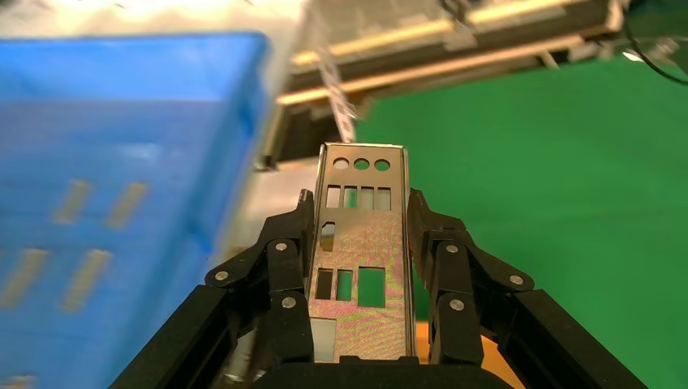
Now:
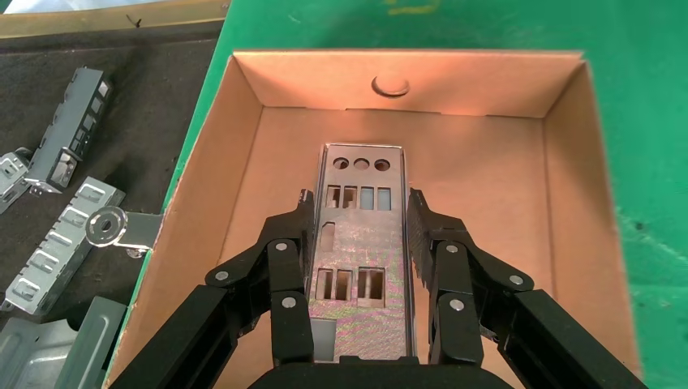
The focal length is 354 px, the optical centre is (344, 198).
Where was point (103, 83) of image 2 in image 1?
hidden
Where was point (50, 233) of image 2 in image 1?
out of view
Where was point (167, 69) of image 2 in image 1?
hidden
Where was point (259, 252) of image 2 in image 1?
on the gripper
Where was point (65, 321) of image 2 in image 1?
out of view
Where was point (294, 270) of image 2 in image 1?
on the gripper
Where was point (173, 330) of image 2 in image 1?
on the gripper
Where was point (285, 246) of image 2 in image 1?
on the gripper
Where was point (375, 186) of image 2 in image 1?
moved
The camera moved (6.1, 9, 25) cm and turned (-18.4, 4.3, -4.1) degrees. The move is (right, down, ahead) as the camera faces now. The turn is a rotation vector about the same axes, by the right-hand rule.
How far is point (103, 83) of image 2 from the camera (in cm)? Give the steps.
In image 1: hidden, so can't triangulate
Estimated depth ~ 36.7 cm
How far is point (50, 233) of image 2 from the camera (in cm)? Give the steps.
In image 1: out of view, so can't triangulate
Estimated depth ~ 26.9 cm
